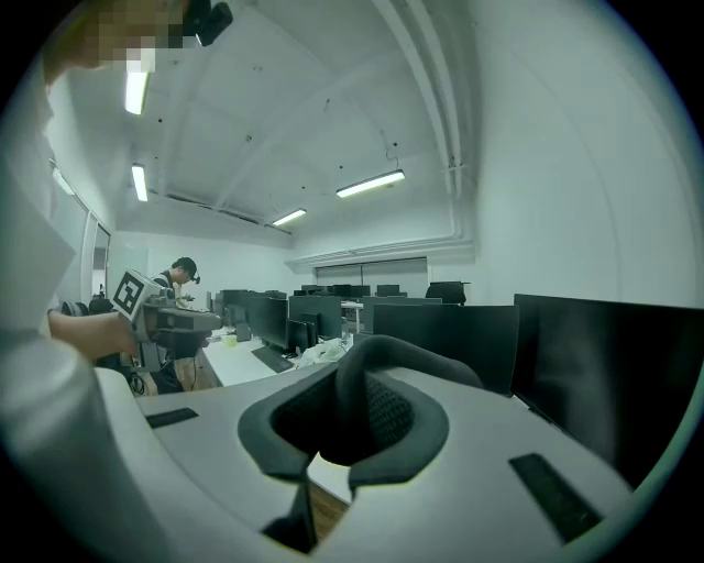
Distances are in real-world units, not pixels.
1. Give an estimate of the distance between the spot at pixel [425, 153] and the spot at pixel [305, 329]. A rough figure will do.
The distance separating the spot at pixel [425, 153] and the spot at pixel [305, 329] is roughly 308 cm.
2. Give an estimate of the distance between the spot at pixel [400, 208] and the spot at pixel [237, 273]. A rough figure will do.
The distance separating the spot at pixel [400, 208] and the spot at pixel [237, 273] is roughly 439 cm.
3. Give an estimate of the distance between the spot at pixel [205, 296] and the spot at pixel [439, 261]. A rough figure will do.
The distance separating the spot at pixel [205, 296] and the spot at pixel [439, 261] is roughly 542 cm.
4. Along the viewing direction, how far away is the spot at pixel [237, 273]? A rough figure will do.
The spot at pixel [237, 273] lies at roughly 393 cm from the camera.
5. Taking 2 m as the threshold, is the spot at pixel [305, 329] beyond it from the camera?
No
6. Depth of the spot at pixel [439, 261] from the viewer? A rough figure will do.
In camera coordinates, the spot at pixel [439, 261] has a depth of 332 cm.
